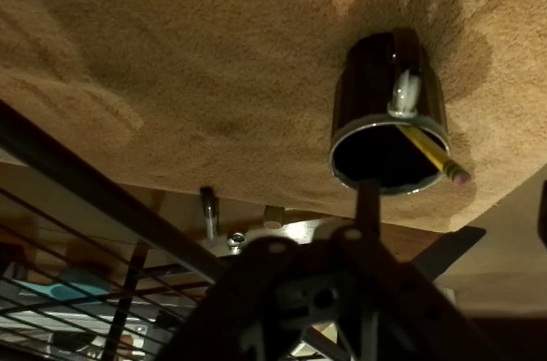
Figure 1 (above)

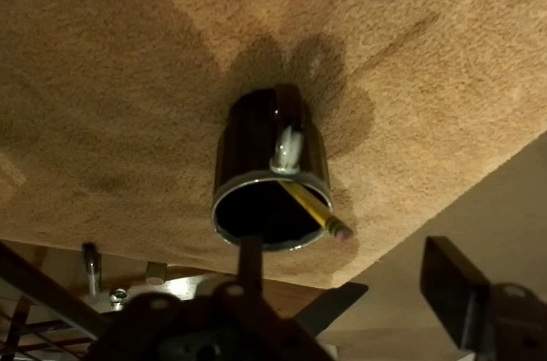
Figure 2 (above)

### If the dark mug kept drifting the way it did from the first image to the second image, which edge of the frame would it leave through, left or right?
Left.

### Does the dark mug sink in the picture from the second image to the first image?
No.

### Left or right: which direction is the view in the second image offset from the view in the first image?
Right.

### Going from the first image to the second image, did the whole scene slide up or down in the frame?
Down.

